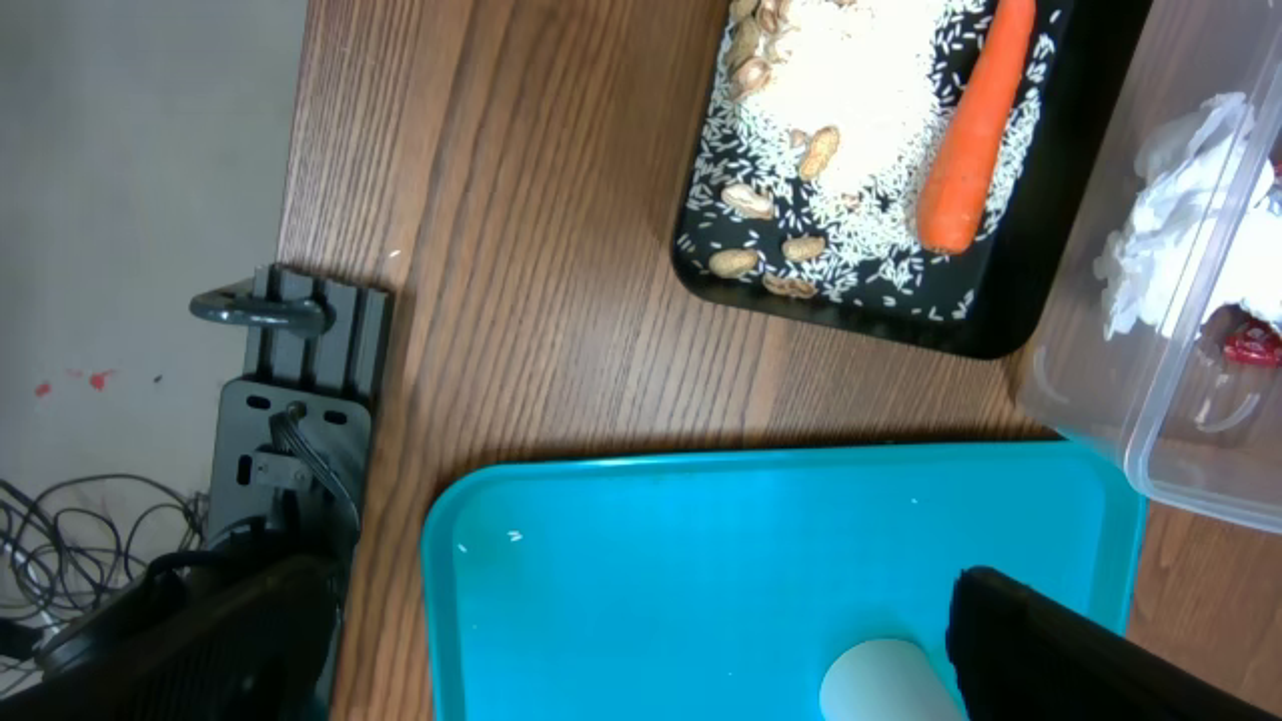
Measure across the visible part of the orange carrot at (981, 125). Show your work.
Physical size ≈ 2.6 cm
Opposite edges: (950, 117), (1004, 132)
Size in the image = √((1004 - 950)² + (132 - 117)²) = 56 px
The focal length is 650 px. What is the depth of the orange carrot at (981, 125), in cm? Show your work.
Distance from the camera = focal length × physical size / size in the image = 650 × 2.6 / 56 = 30.2 cm
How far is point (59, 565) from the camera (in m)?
1.154
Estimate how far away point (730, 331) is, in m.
0.345
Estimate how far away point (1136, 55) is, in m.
0.330
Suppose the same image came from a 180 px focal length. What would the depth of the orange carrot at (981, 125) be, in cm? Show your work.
Distance from the camera = focal length × physical size / size in the image = 180 × 2.6 / 56 = 8.4 cm
